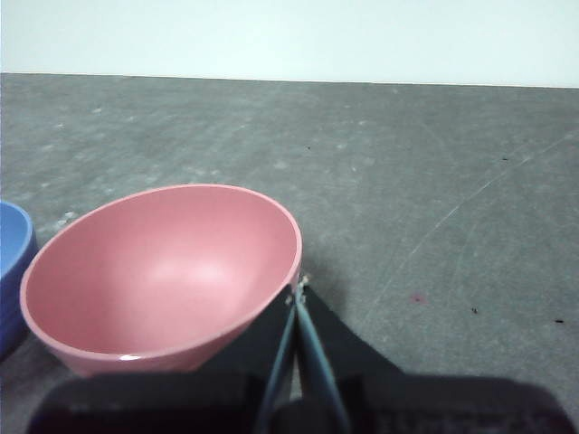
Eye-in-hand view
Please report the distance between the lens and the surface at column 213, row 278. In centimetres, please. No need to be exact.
about 28 cm

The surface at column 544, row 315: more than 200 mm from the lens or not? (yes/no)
yes

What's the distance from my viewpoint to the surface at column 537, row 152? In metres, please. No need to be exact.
about 0.47 m

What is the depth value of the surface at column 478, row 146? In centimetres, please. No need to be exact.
about 49 cm

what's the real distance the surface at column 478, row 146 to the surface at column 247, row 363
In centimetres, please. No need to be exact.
about 48 cm

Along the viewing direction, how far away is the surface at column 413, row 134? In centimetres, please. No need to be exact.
about 53 cm

